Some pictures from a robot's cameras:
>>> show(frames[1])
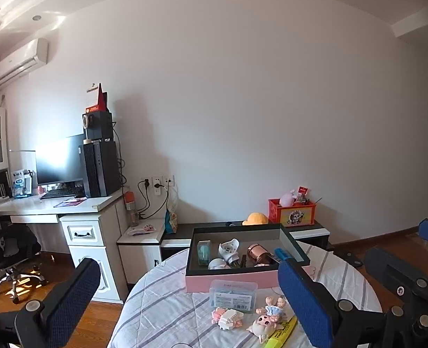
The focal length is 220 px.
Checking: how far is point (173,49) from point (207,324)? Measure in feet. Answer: ~5.9 feet
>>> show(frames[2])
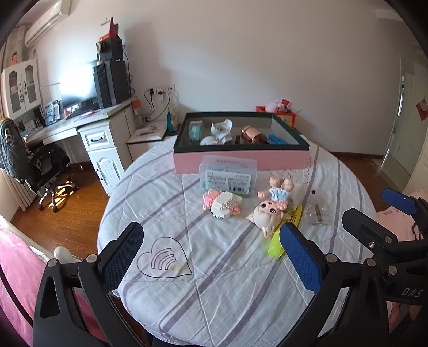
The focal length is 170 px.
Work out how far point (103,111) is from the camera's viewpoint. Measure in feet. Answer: ~3.1 feet
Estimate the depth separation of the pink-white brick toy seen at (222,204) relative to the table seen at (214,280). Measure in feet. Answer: ~0.2 feet
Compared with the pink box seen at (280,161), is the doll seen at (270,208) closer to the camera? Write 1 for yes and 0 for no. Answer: 1
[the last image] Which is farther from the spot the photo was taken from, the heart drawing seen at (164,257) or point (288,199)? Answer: Point (288,199)
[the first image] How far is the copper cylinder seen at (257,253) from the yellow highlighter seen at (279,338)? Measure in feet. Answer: ~0.8 feet
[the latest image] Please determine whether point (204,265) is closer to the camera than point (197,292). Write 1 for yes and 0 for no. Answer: 0
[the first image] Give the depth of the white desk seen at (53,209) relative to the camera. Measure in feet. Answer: ~3.5 feet
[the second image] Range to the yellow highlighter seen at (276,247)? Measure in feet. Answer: ~0.6 feet
